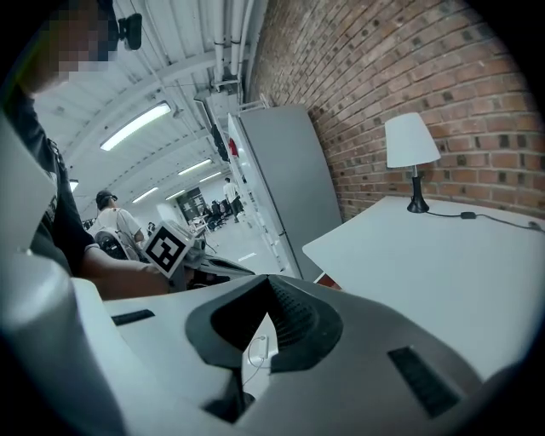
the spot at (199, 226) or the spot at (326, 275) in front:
The spot at (326, 275).
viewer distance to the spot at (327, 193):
90.8cm.
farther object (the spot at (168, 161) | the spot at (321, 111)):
The spot at (168, 161).
